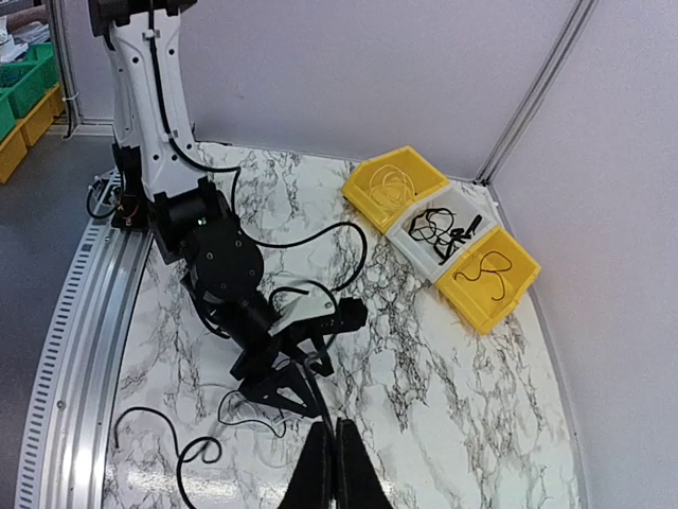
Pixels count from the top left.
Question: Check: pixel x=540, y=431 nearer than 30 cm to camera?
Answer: no

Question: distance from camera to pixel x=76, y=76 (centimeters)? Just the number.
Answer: 59.6

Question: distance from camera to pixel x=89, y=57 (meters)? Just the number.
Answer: 0.570

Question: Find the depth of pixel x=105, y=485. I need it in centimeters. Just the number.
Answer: 31.8

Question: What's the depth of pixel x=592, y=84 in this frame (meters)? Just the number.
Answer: 0.531

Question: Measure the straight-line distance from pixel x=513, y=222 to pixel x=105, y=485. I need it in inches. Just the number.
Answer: 35.7

